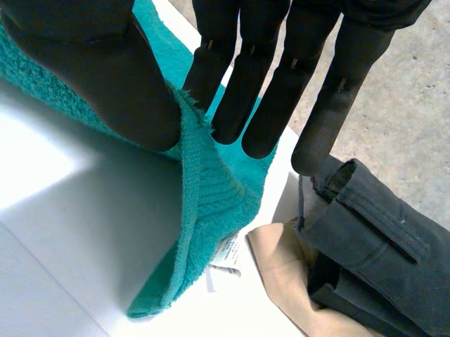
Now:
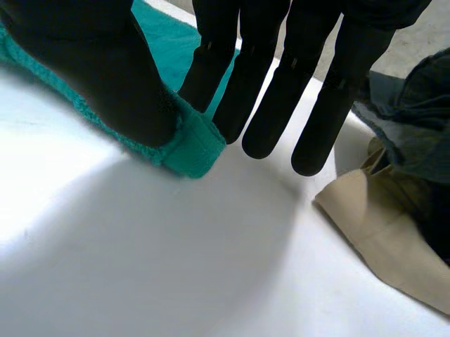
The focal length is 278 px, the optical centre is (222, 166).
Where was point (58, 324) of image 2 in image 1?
[79, 265]
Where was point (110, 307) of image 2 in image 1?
[106, 264]
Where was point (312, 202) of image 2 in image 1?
[245, 236]
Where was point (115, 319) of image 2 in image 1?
[107, 271]
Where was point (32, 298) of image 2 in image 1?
[68, 247]
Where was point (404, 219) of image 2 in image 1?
[296, 263]
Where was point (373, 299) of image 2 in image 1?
[258, 307]
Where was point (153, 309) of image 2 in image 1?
[128, 272]
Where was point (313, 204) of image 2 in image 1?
[246, 237]
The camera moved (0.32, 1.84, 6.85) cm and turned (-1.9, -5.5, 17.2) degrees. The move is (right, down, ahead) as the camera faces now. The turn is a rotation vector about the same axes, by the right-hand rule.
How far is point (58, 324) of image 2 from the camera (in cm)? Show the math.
Match in image 1: (79, 265)
Lens distortion: small
Corrected for the turn = (79, 265) rotated by (1.9, 5.5, -17.2) degrees = (144, 283)
Shift in x = 144 − 58 = 86 px
Pixels from centre = 144 − 222 = -78 px
Depth = (focal length × move right − pixels from centre × move ahead) ÷ shift = (278 × 0.32 − (-78) × 6.85) ÷ 86 = (88.96 − (-534.3)) ÷ 86 = 623.26 ÷ 86 = 7.2 cm
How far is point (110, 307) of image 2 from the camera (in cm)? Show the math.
Match in image 1: (106, 264)
Lens distortion: small
Corrected for the turn = (106, 264) rotated by (1.9, 5.5, -17.2) degrees = (168, 276)
Shift in x = 168 − 110 = 58 px
Pixels from centre = 168 − 222 = -54 px
Depth = (focal length × move right − pixels from centre × move ahead) ÷ shift = (278 × 0.32 − (-54) × 6.85) ÷ 58 = (88.96 − (-369.9)) ÷ 58 = 458.86 ÷ 58 = 7.9 cm
